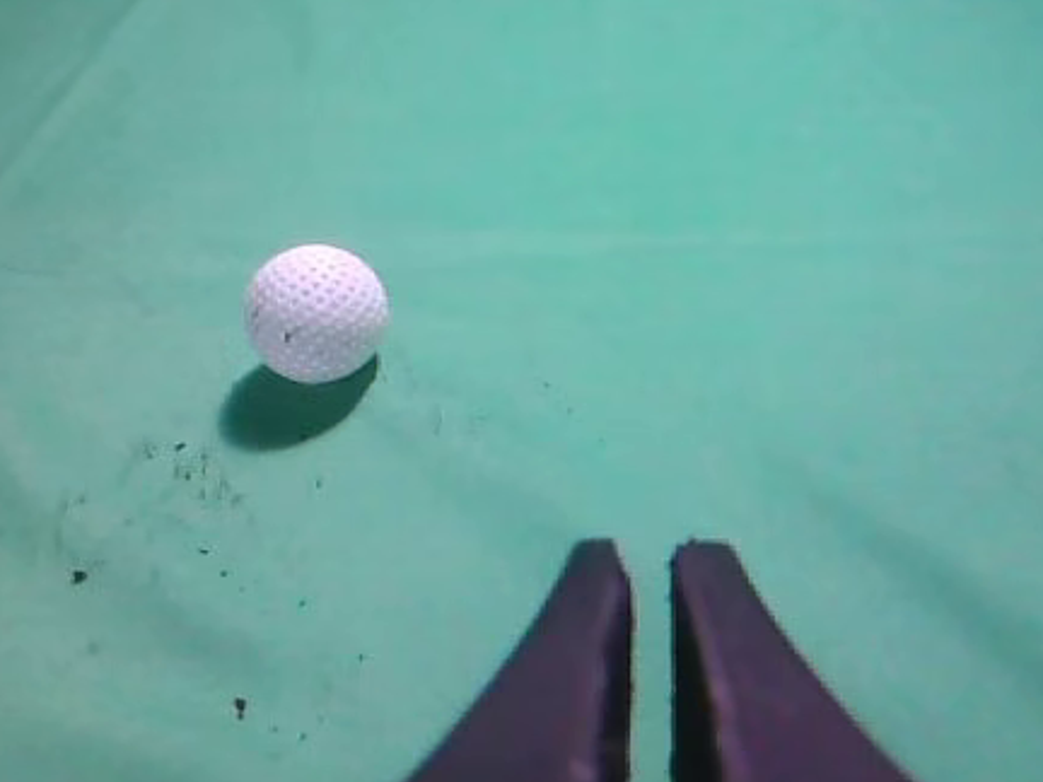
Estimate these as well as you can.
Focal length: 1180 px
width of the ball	3.9 centimeters
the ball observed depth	32.2 centimeters
